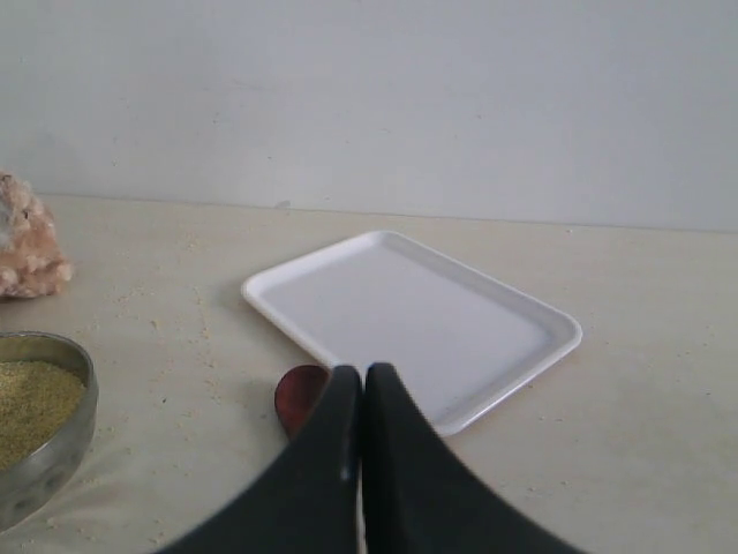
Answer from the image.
required lateral move for the bowl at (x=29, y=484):
Left
L/R offset from the jaws to the small dark reddish-brown wooden spoon:
Left by 0.042 m
the small dark reddish-brown wooden spoon distance along gripper axis:
0.235 m
